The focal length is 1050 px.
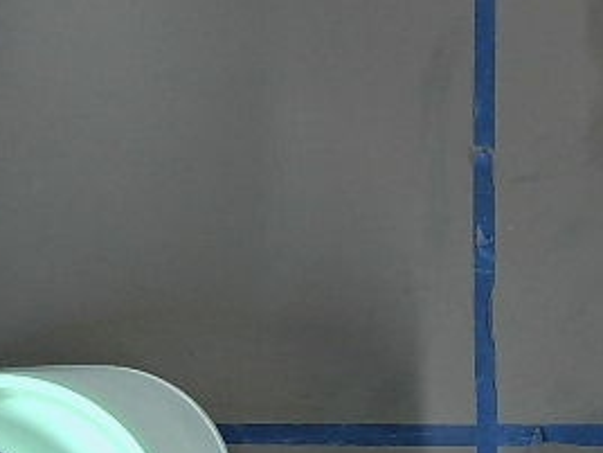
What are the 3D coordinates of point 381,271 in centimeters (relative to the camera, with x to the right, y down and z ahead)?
(3.8, 2.1, 49.7)

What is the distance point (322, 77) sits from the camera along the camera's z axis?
50.9cm

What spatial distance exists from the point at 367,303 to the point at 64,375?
0.542 feet

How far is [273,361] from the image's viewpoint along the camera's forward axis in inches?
19.65

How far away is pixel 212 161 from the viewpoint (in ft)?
1.679

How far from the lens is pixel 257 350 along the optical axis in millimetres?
501

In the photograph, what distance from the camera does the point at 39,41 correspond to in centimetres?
52.8

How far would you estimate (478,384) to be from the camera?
0.487 meters

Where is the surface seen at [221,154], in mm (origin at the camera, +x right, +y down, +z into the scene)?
(-38, -34, 512)

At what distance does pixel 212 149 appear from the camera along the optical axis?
20.17 inches

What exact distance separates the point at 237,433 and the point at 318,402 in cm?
4.2

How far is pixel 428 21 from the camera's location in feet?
1.658

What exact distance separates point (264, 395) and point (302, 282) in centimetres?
5.7

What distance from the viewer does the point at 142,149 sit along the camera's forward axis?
51.6cm

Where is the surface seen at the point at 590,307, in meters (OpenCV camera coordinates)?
(0.136, 0.038, 0.484)

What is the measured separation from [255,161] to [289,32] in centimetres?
6.4

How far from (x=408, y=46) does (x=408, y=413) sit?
0.175 m

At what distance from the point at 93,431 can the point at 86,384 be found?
0.126ft
